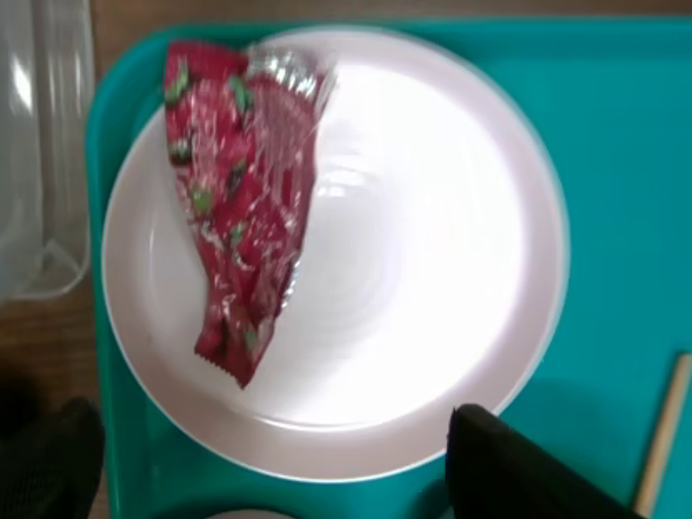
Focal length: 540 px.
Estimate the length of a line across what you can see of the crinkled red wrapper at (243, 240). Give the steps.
Real size ~ 13.2 cm
Edges: (243, 54), (243, 386)
Size in the image = 386 - 54 = 332 px
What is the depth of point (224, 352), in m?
0.230
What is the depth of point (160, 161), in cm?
21.4
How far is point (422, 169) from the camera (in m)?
0.225
